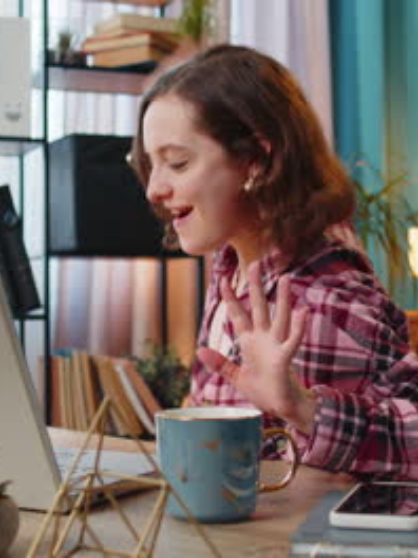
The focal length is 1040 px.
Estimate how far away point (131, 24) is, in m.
3.053
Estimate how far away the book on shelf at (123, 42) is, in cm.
307.0
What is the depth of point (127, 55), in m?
3.059
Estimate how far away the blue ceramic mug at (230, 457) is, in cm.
81.9
